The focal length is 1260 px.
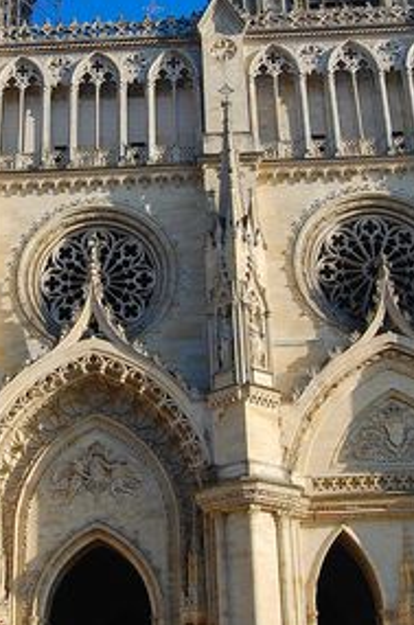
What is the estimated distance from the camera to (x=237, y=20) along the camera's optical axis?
3391cm

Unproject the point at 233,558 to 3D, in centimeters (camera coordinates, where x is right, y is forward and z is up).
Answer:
(51, 2721, -505)

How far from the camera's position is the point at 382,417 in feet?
98.2

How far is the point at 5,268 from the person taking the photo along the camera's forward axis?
3162cm

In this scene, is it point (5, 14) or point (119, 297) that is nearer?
point (119, 297)

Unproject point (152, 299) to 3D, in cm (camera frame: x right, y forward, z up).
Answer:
(-137, 3173, 33)

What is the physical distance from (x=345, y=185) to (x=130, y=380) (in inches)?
305

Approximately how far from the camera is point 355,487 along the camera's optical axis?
29.1m

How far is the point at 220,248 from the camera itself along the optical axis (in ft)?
98.0

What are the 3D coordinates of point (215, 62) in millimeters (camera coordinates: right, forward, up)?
(263, 33377, 6662)

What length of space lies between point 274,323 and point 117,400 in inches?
166

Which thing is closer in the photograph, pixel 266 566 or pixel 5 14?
pixel 266 566

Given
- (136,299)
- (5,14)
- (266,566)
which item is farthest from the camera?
(5,14)

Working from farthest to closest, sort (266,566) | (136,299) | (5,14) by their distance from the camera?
1. (5,14)
2. (136,299)
3. (266,566)

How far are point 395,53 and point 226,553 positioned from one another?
14.4m

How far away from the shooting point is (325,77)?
3366 cm

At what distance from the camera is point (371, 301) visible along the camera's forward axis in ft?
103

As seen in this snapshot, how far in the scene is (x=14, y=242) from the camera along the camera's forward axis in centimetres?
3193

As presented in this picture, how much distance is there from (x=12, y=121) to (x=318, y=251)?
354 inches

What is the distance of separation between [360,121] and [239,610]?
13.3 m

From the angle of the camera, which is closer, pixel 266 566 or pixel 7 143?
pixel 266 566

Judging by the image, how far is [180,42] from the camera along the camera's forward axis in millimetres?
34182

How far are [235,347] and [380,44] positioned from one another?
10509 millimetres
